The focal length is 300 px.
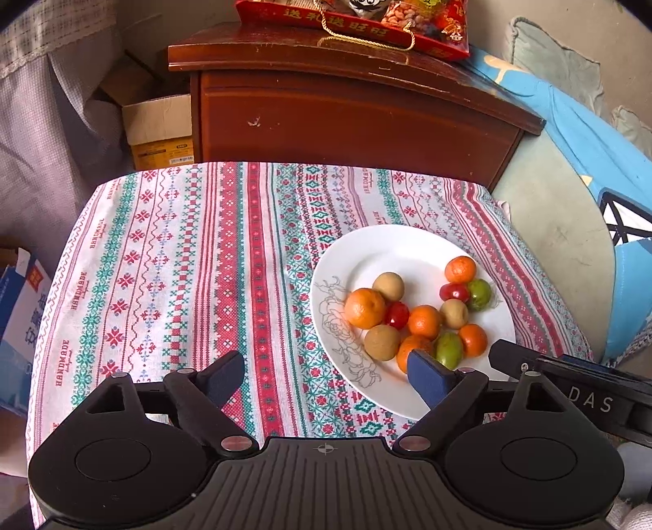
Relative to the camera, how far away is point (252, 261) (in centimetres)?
27.0

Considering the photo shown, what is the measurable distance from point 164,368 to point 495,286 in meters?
0.322

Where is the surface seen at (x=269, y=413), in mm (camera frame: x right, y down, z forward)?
(-40, 92, 196)

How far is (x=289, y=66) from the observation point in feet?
0.804

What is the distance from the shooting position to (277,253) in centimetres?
28.0

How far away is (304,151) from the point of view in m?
0.343

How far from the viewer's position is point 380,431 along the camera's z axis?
0.657 feet

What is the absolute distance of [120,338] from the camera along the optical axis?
20.1 centimetres

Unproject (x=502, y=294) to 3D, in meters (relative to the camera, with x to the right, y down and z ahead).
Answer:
(0.202, 0.015, 0.309)

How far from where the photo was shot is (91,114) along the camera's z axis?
28.9 cm

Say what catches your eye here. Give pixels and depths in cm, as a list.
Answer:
- white plate (390, 248): 30.6 cm
- patterned tablecloth (183, 265): 25.5 cm
- red snack gift pack (366, 24): 36.0 cm
- dark wooden cabinet (359, 118): 31.8 cm

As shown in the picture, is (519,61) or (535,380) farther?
(519,61)

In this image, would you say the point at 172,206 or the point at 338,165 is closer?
the point at 172,206

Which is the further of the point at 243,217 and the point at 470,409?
the point at 243,217

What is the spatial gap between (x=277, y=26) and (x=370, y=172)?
1.026 ft

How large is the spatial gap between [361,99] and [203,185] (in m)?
0.202

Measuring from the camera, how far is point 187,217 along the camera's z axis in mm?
289

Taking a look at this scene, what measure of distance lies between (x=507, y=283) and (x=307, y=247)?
240 millimetres
